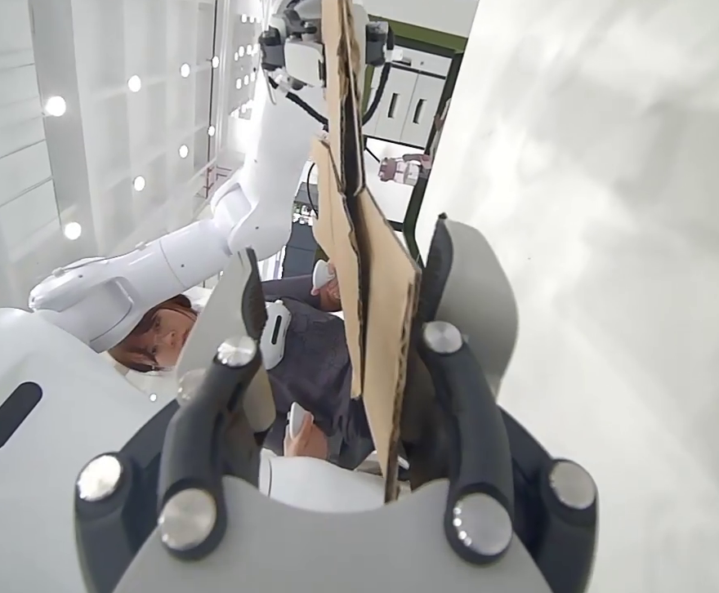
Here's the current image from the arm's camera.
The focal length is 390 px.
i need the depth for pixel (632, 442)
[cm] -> Roughly 22.6 cm
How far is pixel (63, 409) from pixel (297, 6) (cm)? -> Roughly 42.5 cm
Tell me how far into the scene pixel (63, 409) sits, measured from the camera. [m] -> Roughly 0.379 m
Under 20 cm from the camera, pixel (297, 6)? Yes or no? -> No
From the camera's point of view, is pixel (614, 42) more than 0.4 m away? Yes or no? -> No
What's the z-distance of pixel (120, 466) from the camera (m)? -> Roughly 0.071 m
